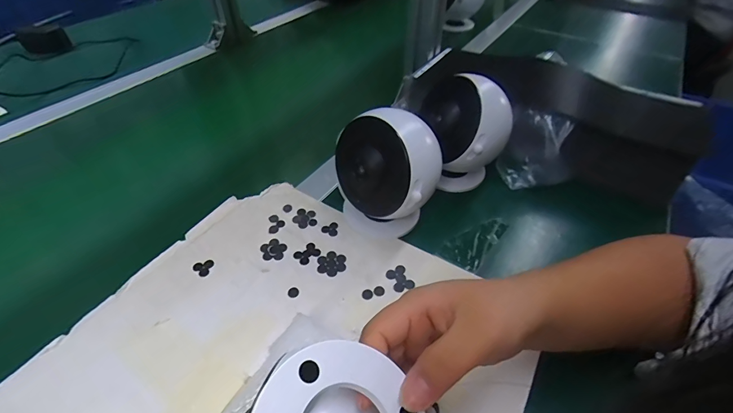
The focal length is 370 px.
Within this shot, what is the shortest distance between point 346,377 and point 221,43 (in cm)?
77.1

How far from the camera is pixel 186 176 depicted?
1.106 meters

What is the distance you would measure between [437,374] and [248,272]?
0.239 m

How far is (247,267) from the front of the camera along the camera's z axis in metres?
0.369

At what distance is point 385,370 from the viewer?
7.43 inches

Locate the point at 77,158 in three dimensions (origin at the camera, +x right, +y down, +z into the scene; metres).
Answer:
(-0.777, -0.128, 0.993)

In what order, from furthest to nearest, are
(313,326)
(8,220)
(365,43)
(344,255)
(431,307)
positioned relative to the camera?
1. (365,43)
2. (8,220)
3. (344,255)
4. (313,326)
5. (431,307)

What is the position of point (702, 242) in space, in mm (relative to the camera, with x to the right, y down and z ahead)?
(252, 27, 277)

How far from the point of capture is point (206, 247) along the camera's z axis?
0.379 metres

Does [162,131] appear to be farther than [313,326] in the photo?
Yes

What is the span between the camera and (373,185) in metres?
0.351

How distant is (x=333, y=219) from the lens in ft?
1.363

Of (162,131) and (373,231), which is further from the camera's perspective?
(162,131)

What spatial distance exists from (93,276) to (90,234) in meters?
0.118

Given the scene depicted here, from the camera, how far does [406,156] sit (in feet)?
1.074

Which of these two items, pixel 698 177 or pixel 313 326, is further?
pixel 698 177

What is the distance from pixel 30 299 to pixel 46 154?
376 mm

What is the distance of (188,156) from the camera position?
1.088 meters

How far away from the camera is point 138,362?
30.0cm

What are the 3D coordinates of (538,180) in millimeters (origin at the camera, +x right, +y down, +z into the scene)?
(211, -31, 452)

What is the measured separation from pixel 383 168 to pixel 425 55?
0.299m

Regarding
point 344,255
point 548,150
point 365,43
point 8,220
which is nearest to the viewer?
point 344,255

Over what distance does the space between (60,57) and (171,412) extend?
80.3 cm
